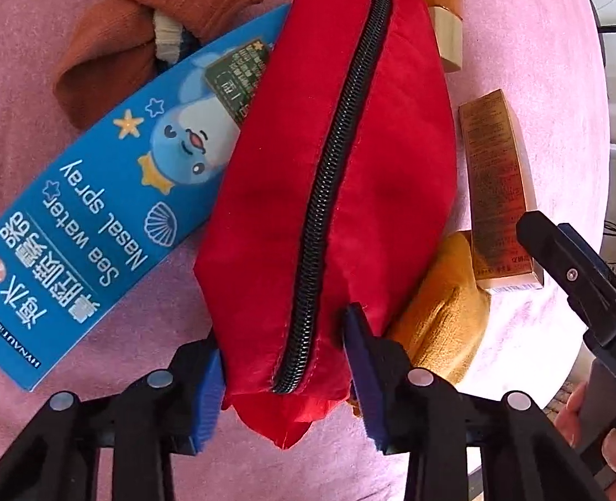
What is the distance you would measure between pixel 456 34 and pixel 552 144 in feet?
0.670

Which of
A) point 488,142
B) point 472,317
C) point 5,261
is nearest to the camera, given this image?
point 5,261

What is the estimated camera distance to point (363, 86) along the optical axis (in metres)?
0.105

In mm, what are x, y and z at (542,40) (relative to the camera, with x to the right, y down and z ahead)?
(262, -222, 253)

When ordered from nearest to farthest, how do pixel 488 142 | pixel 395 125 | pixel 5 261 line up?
pixel 5 261
pixel 395 125
pixel 488 142

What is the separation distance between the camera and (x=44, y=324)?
0.263 feet

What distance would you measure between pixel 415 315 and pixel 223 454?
5.51 inches

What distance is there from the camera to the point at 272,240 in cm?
10.1

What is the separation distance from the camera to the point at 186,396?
0.240ft

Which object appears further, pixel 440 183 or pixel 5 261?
pixel 440 183

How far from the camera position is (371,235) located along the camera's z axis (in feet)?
0.394

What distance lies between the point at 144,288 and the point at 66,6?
137 millimetres

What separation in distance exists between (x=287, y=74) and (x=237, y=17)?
0.064m

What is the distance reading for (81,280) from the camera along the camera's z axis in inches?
3.34

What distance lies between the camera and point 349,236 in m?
0.113

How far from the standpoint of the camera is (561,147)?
29.1 cm

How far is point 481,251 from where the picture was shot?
6.63 inches

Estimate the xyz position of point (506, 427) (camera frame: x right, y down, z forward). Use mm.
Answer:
(46, 42, 61)

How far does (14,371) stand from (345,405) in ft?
0.621

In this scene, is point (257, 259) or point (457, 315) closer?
point (257, 259)

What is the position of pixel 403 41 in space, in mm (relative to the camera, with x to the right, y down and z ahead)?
(38, -79, 109)

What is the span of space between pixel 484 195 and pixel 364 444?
0.638 feet

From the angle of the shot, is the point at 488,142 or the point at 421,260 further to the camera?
the point at 488,142
